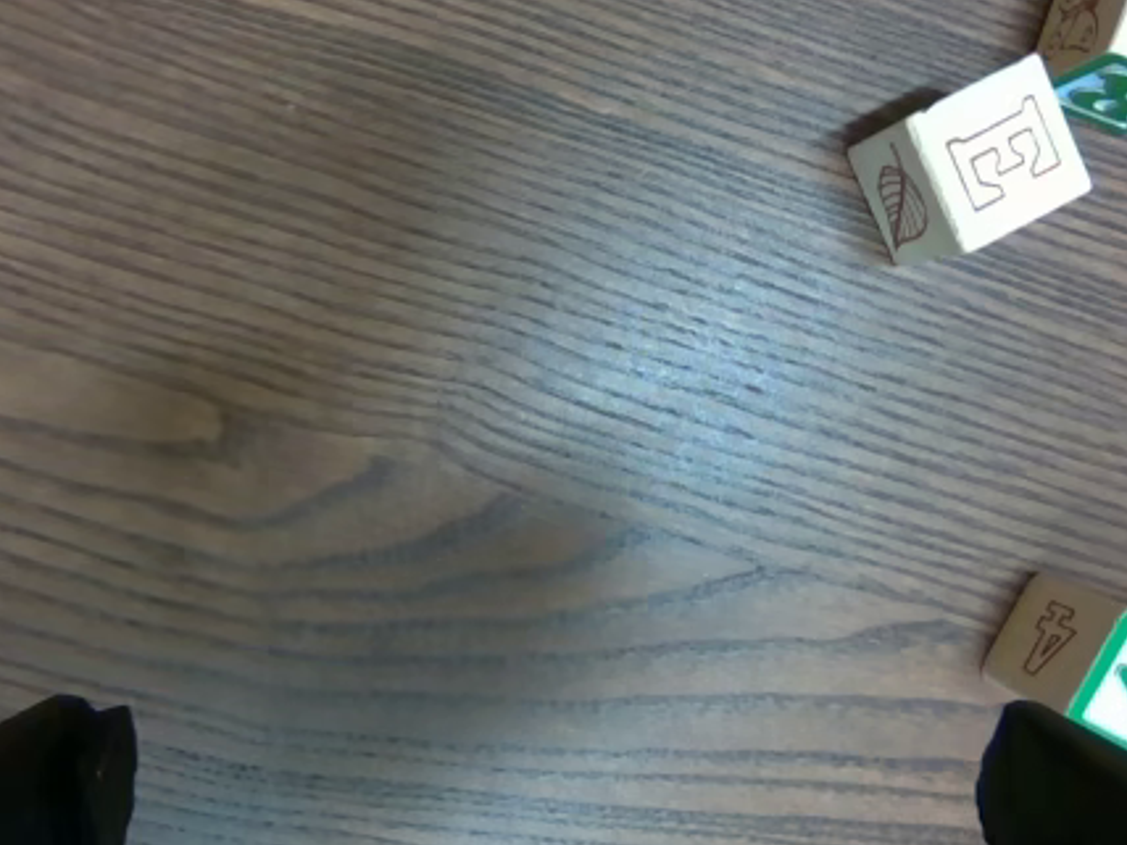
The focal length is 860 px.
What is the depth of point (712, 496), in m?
0.205
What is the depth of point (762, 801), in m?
0.213
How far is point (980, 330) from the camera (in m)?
0.206
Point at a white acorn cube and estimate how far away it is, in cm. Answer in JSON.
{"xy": [970, 169], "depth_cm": 17.2}
